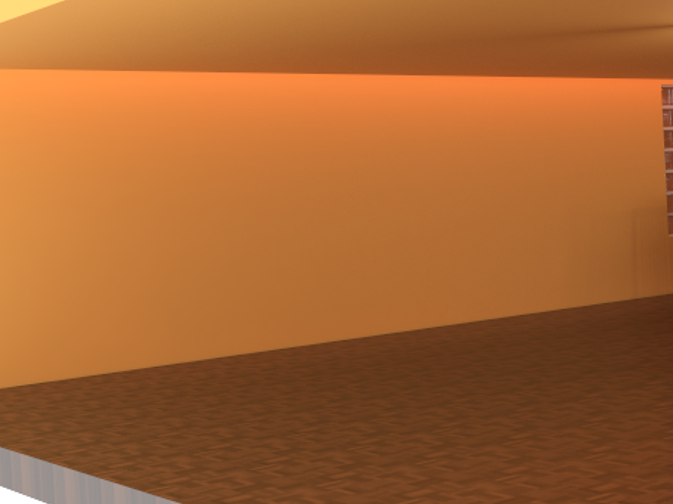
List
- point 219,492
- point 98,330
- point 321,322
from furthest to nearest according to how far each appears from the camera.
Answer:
point 321,322, point 98,330, point 219,492

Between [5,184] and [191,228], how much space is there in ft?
3.88

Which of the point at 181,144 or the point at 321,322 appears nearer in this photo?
the point at 181,144

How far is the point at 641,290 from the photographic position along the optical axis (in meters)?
10.4

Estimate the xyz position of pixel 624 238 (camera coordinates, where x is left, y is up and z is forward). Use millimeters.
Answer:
(-2291, 105, 10295)

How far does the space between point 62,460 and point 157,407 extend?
47.4 inches

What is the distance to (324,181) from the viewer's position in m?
8.63

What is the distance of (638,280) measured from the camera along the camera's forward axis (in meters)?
10.4

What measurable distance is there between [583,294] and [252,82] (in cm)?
330

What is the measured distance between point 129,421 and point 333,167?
314cm

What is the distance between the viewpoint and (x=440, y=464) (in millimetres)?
4609

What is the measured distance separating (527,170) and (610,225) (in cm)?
98

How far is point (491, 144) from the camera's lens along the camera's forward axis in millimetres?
9479

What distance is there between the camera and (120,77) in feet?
25.5

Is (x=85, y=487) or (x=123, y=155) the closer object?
(x=85, y=487)

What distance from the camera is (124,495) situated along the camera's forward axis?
462 centimetres

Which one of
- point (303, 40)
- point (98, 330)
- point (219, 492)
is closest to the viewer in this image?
point (219, 492)

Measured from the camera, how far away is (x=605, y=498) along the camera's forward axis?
13.0ft

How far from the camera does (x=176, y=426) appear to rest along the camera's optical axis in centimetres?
577

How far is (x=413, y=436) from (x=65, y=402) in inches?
88.4

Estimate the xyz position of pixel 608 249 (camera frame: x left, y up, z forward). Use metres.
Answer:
(-2.14, 0.02, 10.19)

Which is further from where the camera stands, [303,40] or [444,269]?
[444,269]

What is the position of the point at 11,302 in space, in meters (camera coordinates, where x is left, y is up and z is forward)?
(1.80, -0.28, 7.42)
